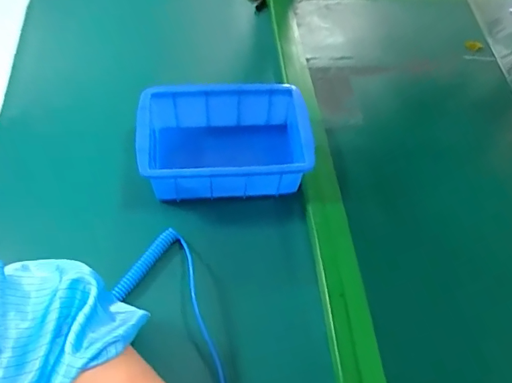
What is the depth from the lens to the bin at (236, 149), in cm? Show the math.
Opposite edges: (134, 145), (313, 135)
Real size across the view: about 16.3 cm
Size in pixels = sqrt((313 - 134)^2 + (145 - 135)^2) = 179 px
Focal length: about 450 px
Depth = focal length * real size / size in pixels = 450 * 16.3 / 179 = 41.0 cm
